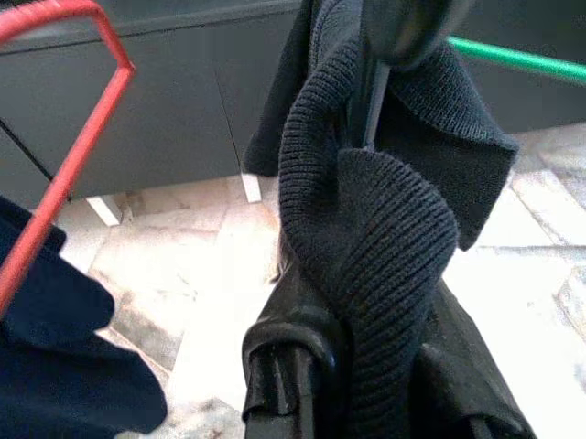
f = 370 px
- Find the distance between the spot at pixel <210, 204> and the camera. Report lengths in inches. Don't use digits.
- Forty-three inches
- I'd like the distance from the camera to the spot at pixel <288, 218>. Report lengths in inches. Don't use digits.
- Three inches
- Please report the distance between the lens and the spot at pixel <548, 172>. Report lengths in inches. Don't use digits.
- Forty-two inches
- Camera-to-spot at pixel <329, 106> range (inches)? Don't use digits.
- Three inches
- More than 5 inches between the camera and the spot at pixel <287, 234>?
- No
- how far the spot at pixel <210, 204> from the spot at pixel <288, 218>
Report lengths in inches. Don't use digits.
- Forty-one inches
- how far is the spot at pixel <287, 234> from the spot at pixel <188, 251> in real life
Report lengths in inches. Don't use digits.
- Thirty-eight inches
